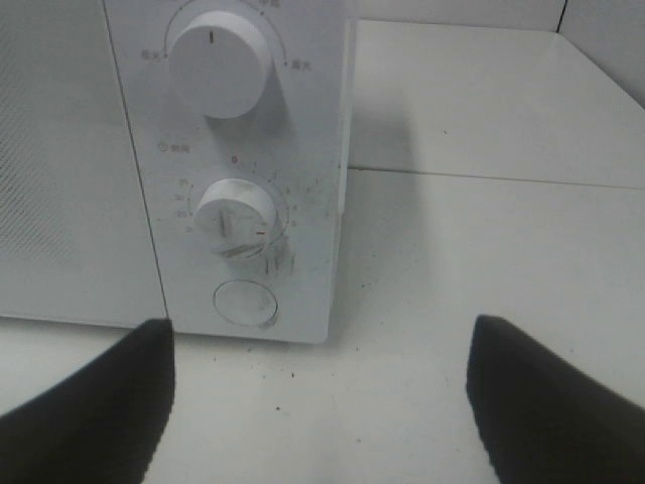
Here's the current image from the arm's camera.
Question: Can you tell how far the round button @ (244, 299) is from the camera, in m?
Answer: The camera is 0.280 m from the round button @ (244, 299).

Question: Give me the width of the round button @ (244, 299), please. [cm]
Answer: Around 3.7 cm across.

